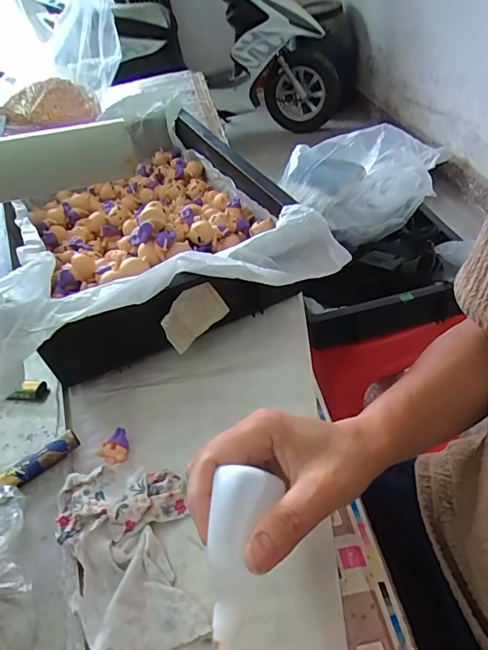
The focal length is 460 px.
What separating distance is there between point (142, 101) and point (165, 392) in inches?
21.77

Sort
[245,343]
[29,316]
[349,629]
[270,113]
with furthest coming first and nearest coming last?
[270,113] > [245,343] > [29,316] > [349,629]

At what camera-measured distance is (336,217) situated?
2.631 feet

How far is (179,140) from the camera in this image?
0.725 meters

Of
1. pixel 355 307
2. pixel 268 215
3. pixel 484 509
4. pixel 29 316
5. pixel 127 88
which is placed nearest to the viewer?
pixel 484 509

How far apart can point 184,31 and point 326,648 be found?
2504 millimetres

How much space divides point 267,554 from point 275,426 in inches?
2.77

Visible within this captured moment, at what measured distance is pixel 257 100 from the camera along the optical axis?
239.1cm

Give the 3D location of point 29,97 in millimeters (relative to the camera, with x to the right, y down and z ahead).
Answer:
(-368, -391, 788)

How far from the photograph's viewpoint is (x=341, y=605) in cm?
30.0

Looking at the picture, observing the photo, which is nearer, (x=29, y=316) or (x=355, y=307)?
(x=29, y=316)

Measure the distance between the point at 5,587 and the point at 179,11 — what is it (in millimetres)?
2365

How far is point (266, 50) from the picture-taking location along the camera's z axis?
2140 millimetres

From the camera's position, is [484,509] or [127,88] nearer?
[484,509]

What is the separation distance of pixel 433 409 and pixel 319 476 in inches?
5.10

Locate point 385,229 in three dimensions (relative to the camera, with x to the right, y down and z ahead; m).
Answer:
(0.260, -0.177, 0.847)

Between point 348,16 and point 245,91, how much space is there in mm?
620

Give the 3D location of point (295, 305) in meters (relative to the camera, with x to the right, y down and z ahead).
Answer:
(0.057, -0.022, 0.514)

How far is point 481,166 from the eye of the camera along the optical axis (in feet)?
5.346

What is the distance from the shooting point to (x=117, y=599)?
1.007 ft

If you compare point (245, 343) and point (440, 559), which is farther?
point (245, 343)

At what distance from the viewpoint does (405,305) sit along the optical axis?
2.297 feet

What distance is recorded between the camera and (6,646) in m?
0.299
